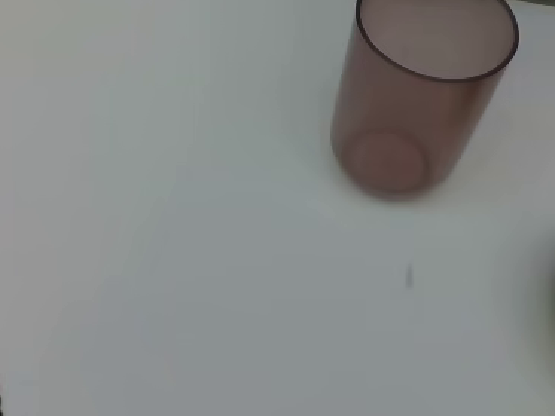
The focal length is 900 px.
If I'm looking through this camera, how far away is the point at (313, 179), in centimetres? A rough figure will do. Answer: 44 centimetres.
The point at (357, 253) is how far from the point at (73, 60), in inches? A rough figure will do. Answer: Looks like 7 inches.
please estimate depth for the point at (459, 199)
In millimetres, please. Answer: The depth is 441 millimetres.
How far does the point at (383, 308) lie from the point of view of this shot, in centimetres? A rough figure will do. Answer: It's 40 centimetres away.
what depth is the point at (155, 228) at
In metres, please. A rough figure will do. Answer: 0.41 metres or so.
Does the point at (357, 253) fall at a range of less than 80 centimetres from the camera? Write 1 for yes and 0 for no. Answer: 1
